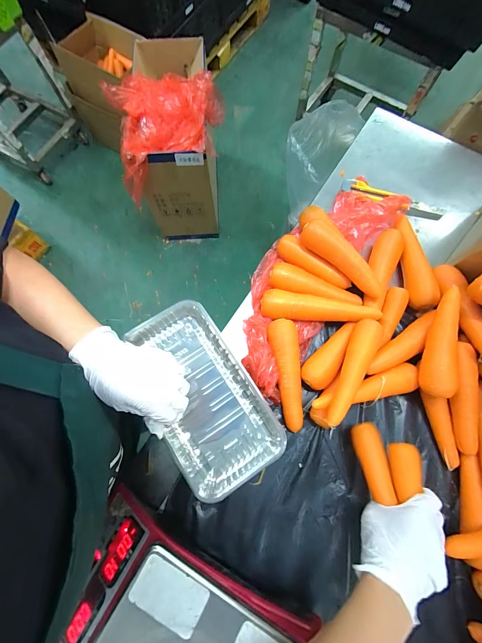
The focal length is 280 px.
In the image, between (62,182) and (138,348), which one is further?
(62,182)

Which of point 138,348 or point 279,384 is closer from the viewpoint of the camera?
point 138,348

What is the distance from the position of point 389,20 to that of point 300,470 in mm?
1490

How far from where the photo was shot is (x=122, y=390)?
11.84 inches

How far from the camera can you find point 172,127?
0.96 meters

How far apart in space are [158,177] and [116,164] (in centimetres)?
65.3

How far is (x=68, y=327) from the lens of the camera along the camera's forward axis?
314 mm

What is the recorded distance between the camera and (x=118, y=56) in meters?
1.30

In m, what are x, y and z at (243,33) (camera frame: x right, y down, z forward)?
(0.016, -1.844, 1.764)

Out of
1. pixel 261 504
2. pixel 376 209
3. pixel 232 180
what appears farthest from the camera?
pixel 232 180

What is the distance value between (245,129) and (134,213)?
916 mm

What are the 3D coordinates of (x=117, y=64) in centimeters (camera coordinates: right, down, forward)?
(-59.4, -123.6, 132.8)

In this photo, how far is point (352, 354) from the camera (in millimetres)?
410

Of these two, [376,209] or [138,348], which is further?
[376,209]

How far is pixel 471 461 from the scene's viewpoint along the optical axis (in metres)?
0.42

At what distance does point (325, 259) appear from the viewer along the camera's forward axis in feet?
1.59

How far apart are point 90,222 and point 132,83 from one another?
73.1 centimetres

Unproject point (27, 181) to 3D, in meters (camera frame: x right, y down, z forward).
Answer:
(-1.197, -0.781, 1.544)

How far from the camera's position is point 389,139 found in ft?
2.01

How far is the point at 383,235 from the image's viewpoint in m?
0.50

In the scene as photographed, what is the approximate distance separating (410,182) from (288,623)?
785 mm

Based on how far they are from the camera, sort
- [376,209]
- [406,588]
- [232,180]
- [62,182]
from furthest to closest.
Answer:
[62,182] → [232,180] → [376,209] → [406,588]

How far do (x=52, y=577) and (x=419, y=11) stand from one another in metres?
1.57
